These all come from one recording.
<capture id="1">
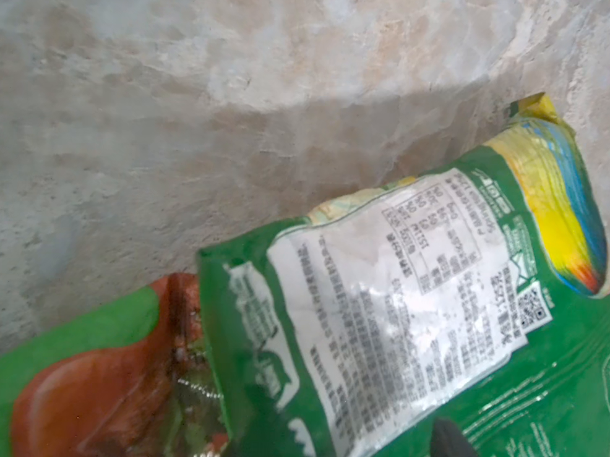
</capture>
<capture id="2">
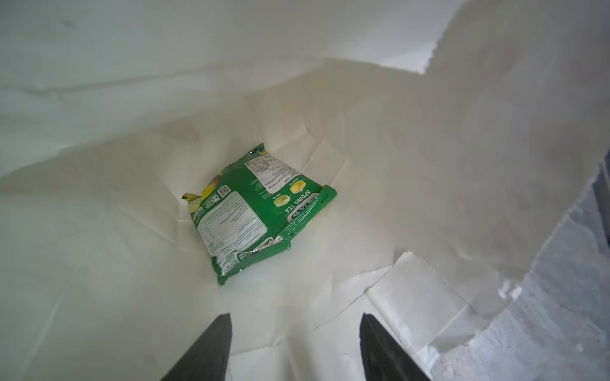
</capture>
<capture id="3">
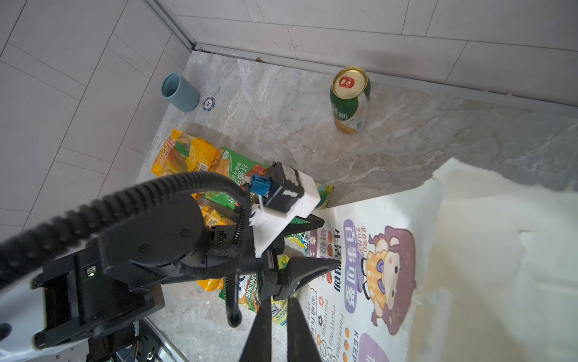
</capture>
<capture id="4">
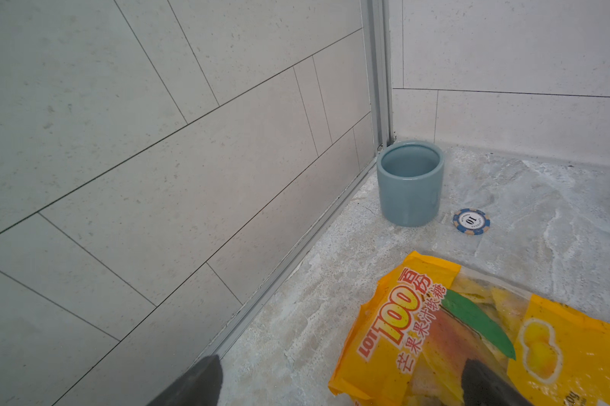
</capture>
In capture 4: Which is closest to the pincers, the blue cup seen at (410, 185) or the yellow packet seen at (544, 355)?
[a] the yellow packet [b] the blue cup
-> [a] the yellow packet
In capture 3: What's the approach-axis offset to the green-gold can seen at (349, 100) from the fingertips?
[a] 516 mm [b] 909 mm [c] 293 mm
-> [c] 293 mm
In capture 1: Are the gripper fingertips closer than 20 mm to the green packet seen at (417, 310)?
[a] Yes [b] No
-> [b] No
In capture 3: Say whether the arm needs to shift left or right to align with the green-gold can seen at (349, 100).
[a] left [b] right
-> [b] right
